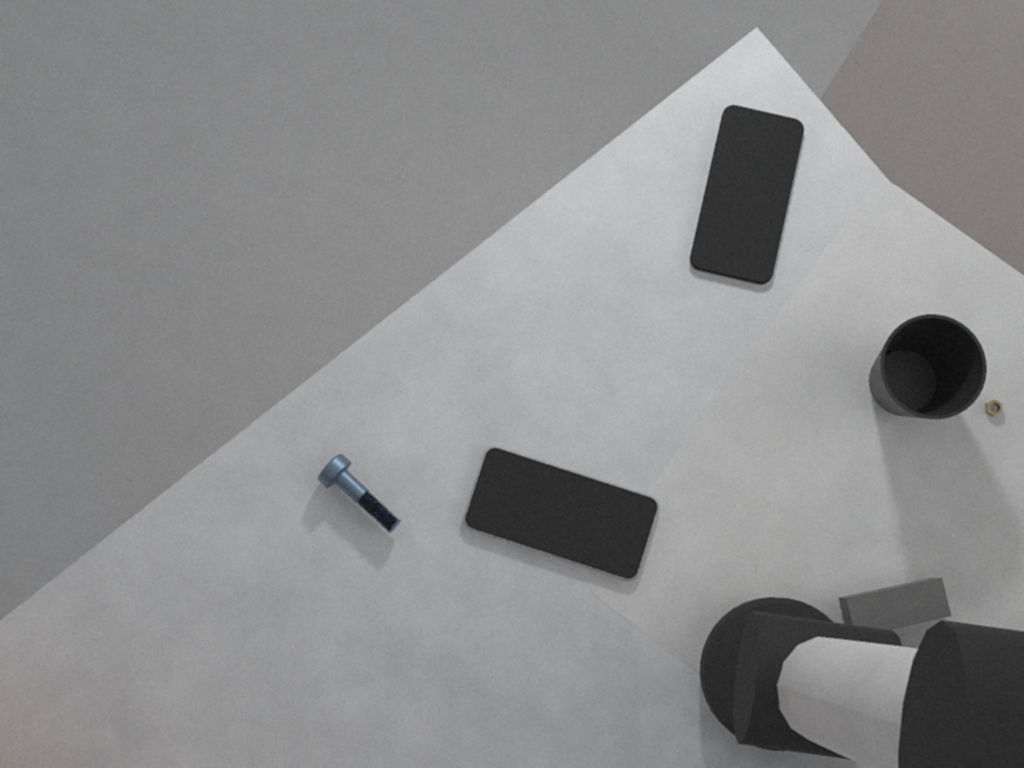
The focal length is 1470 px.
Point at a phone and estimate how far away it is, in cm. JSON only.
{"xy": [561, 513], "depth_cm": 125.1}
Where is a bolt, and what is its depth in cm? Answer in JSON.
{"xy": [356, 491], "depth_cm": 123.9}
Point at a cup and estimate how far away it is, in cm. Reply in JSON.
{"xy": [929, 369], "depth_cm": 127.1}
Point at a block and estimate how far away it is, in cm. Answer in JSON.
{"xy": [897, 605], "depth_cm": 121.8}
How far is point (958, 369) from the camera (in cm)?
122.6
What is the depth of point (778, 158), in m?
1.292
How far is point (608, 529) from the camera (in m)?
1.249
